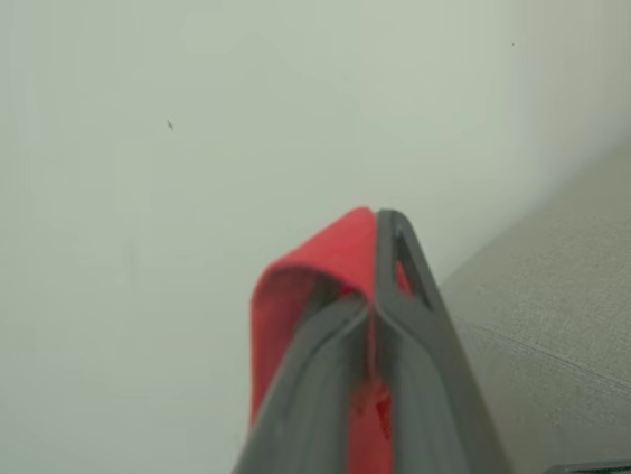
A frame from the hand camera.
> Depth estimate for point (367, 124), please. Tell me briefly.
Around 72.1 cm.
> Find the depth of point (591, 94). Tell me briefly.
97.6 cm or so.
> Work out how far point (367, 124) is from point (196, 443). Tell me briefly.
Around 45.3 cm.
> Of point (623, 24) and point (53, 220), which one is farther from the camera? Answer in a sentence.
The farther one is point (623, 24).
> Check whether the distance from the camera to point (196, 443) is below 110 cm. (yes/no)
Yes.
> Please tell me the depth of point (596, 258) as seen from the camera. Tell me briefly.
Depth: 57.9 cm.
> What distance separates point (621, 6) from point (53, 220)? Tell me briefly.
Straight line: 105.7 cm.
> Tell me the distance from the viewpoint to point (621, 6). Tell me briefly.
98.4 cm, roughly.
